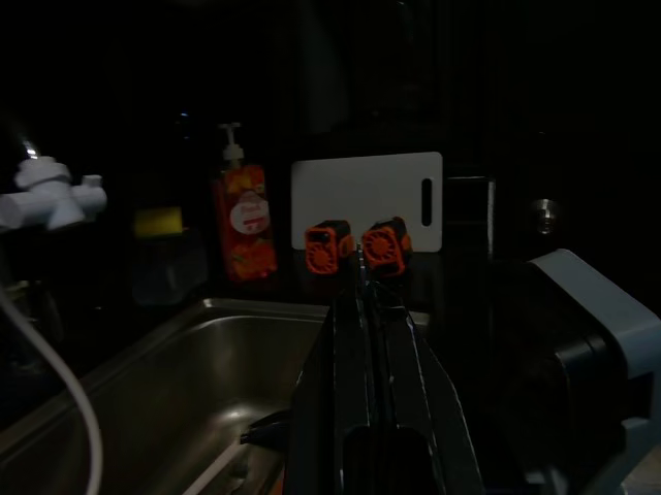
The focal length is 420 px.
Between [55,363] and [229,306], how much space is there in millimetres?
282

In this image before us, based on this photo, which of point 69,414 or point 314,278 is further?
point 314,278

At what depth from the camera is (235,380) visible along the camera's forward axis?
2.264 feet

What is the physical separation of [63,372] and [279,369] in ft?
1.021

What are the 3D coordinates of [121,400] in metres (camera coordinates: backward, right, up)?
(-0.535, -0.272, -0.204)

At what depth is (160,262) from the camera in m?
0.657

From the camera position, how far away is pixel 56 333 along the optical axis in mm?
468

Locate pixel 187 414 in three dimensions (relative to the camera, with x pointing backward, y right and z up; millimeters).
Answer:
(-641, -222, -265)

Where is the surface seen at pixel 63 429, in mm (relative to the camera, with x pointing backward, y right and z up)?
(-465, -303, -211)

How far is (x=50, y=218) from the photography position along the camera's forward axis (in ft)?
1.150

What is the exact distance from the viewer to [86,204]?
374 millimetres

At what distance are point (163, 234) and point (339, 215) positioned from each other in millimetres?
347

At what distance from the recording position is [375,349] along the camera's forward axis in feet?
0.258

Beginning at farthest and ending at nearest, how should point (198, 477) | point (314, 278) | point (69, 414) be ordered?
1. point (314, 278)
2. point (198, 477)
3. point (69, 414)

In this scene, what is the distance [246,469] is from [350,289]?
62.5 cm

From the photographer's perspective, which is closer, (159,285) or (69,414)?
(69,414)

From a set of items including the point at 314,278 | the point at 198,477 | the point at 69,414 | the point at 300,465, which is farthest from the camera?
the point at 314,278

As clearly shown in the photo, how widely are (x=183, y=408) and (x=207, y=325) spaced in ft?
0.431

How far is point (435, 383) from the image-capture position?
7.1cm

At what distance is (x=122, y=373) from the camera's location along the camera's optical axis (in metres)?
0.543

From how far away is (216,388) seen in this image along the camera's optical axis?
0.678 meters

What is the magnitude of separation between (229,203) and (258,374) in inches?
11.59
